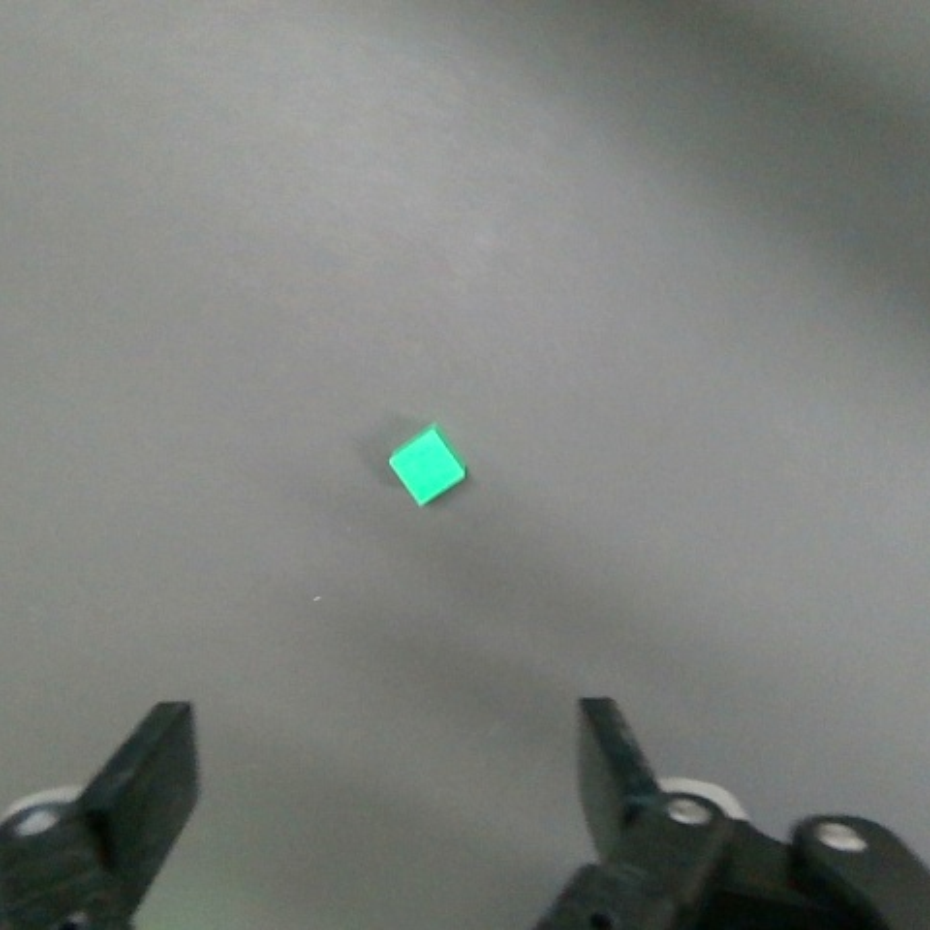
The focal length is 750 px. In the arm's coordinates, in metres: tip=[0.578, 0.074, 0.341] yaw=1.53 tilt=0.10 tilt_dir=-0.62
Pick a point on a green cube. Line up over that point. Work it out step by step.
Green cube: at (427, 464)
Where the gripper would land: (447, 482)
Gap right in the image ~ -0.012 m
Gap up in the image ~ 0.012 m
Image right, in the arm's axes = (cos(yaw), sin(yaw)) = (cos(1.53), sin(1.53)) = (0.041, 0.999)
Image up, in the arm's axes = (-sin(yaw), cos(yaw)) = (-0.999, 0.041)
Move = gap right * image right + gap up * image up = -0.012 * (0.041, 0.999) + 0.012 * (-0.999, 0.041) = (-0.012, -0.011) m
New position = tip + move = (0.578, 0.074) + (-0.012, -0.011) = (0.566, 0.063) m
Length of the move = sqrt((-0.012)**2 + (-0.011)**2) = 0.016 m
Already lined up (within 0.02 m)? 0.016 < 0.02, so yes
